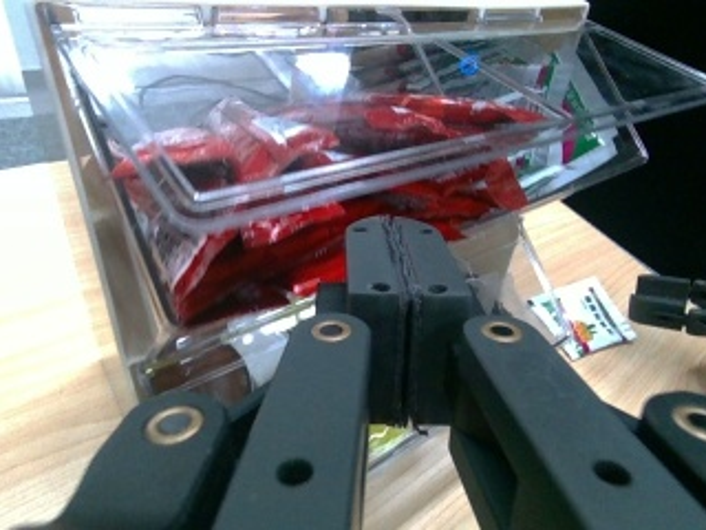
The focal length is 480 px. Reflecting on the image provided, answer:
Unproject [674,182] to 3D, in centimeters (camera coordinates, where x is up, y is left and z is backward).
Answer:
(18.5, -71.7, -105.6)

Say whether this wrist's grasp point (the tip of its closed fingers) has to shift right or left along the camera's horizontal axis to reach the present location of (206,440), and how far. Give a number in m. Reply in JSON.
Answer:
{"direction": "left", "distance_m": 0.028}

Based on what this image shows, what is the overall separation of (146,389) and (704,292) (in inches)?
17.50

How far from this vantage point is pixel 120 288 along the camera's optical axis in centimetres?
16.8

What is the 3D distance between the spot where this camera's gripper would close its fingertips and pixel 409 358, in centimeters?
2.7

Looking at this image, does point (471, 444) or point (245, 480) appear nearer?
point (245, 480)

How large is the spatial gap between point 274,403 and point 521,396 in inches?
1.26

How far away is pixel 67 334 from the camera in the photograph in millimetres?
332

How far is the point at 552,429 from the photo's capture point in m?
0.06

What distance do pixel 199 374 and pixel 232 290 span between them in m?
0.12

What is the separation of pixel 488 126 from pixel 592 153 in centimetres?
12.5

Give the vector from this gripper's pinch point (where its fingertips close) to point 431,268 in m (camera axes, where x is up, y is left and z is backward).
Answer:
(0.001, -0.005, 0.017)

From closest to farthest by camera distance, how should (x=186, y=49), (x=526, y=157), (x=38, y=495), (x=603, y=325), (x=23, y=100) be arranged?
(x=186, y=49)
(x=526, y=157)
(x=38, y=495)
(x=603, y=325)
(x=23, y=100)

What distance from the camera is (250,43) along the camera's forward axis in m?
0.16

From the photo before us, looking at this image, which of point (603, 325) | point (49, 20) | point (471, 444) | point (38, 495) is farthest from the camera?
point (603, 325)

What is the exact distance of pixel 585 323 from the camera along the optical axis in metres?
0.45

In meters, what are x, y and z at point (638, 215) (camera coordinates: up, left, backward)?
(0.119, -0.686, -1.138)

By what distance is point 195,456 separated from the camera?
0.179 feet

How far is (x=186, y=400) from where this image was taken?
0.208 ft

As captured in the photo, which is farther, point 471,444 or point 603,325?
point 603,325

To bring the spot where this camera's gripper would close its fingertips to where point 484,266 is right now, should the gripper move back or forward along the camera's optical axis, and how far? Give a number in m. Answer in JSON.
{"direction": "forward", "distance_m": 0.225}

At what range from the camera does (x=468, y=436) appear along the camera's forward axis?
0.08 meters

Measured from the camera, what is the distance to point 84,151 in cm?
14.0

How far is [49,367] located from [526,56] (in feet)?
1.12

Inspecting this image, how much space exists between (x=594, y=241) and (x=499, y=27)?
0.40 meters

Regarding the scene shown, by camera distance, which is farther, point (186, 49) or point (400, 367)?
point (186, 49)

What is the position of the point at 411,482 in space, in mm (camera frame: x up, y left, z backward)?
(-144, -39, -315)
